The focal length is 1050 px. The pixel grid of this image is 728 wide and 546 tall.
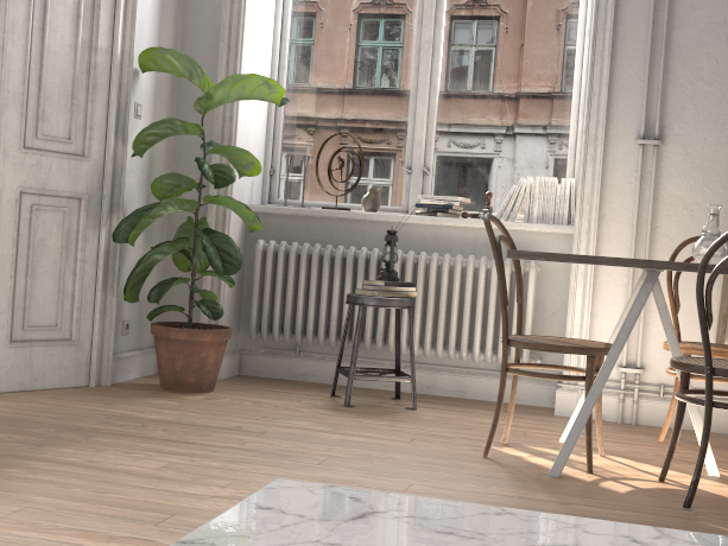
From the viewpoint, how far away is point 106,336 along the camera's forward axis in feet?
16.5

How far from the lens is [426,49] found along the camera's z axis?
579 centimetres

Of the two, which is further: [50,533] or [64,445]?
[64,445]

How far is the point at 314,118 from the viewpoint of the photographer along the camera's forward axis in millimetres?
5984

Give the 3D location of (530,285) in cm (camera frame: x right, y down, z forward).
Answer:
(84, 6, 529)

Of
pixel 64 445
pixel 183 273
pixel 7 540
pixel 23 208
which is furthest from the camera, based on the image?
pixel 183 273

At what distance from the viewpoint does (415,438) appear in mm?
4232

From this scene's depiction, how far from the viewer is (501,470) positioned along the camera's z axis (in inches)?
146

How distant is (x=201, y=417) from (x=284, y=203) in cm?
182

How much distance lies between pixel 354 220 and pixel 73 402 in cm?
189

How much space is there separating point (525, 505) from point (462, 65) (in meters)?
3.16

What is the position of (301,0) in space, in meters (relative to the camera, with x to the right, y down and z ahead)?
(-0.36, -1.55, 6.00)

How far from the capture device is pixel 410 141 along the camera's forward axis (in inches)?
230

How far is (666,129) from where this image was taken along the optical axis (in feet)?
16.6

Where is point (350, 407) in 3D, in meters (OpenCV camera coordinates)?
(-0.06, 0.63, 4.92)

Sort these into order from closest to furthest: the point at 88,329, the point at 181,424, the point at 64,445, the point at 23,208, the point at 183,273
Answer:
the point at 64,445 < the point at 181,424 < the point at 23,208 < the point at 88,329 < the point at 183,273

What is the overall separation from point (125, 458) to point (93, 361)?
1.60 meters

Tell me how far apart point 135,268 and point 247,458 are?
5.83ft

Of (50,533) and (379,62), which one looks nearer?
(50,533)

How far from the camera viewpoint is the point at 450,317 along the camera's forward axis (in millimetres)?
5399

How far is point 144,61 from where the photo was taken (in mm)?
5076

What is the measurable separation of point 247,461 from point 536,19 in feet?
10.5
